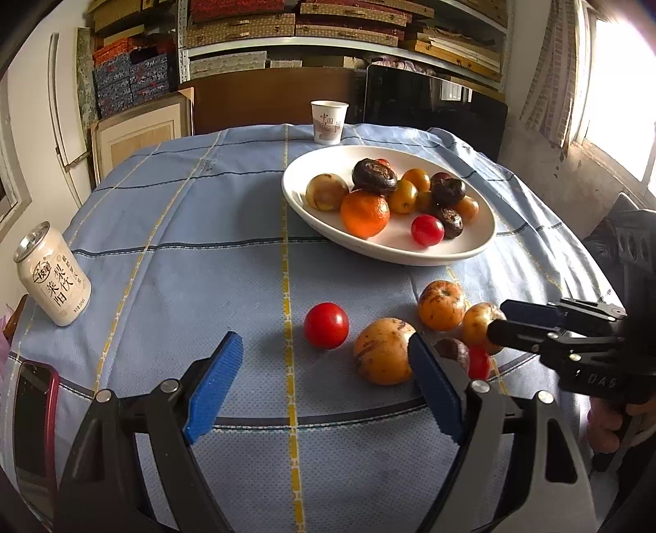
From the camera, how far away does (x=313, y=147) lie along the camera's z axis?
440 millimetres

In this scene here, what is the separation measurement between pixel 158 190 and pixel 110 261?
154 millimetres

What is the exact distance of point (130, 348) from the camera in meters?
0.149

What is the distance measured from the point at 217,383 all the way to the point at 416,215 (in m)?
0.267

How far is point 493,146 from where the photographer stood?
3.960 ft

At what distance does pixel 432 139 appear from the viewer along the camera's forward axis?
0.559 m

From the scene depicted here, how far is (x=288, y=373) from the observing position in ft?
0.506

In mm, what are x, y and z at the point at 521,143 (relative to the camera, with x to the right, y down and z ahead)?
(1265, -812, 1089)

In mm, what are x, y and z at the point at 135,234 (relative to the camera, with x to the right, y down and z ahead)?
(-228, -43, 240)

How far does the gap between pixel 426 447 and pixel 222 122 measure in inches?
54.27

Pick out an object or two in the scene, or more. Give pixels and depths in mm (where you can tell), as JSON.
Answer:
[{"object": "phone", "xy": [33, 427]}, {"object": "drink can", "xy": [53, 275]}, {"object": "white plate", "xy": [484, 242], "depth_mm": 219}, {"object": "paper cup", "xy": [329, 122], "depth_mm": 419}, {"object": "red tomato", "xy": [326, 325], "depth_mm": 154}, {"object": "yellow-brown fruit", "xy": [383, 351], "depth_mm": 136}]

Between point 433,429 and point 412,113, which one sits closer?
point 433,429

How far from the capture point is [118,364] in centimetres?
13.8

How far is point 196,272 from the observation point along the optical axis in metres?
0.208

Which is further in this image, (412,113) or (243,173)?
(412,113)

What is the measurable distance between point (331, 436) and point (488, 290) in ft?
0.656

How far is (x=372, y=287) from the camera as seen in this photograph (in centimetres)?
20.8

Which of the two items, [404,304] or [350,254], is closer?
[404,304]
